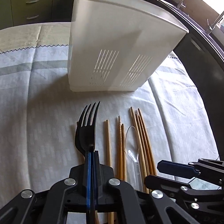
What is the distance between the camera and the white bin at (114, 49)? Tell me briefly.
Roughly 6.0 inches.
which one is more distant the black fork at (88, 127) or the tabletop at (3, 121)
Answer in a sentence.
My answer is the tabletop.
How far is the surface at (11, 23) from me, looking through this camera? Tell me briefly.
About 38.3 inches.
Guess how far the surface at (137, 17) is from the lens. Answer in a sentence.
I'd estimate 4.4 inches.
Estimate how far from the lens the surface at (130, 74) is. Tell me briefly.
Estimated at 8.1 inches.
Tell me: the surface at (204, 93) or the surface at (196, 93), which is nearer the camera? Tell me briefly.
The surface at (196, 93), by the look of it.
